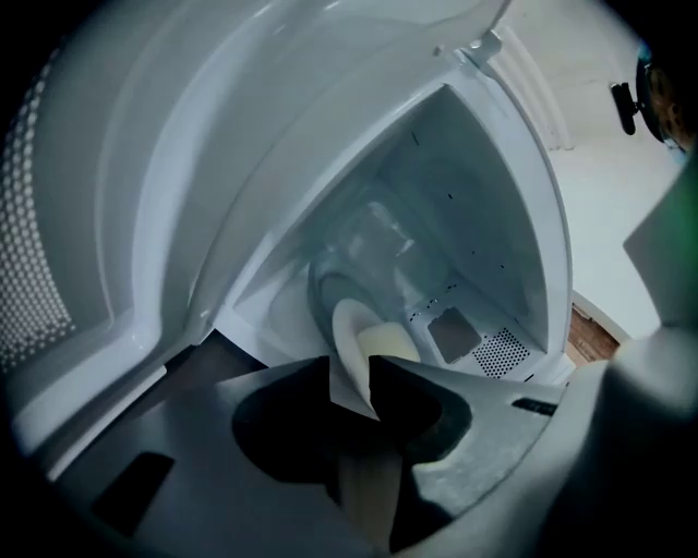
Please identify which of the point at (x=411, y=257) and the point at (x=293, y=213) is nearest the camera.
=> the point at (x=293, y=213)
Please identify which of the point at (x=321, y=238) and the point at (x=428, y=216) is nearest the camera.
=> the point at (x=428, y=216)
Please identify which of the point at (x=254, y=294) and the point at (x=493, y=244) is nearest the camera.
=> the point at (x=254, y=294)
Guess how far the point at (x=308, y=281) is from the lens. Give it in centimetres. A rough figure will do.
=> 19 centimeters
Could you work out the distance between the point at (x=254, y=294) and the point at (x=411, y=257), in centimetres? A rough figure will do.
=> 32 centimeters
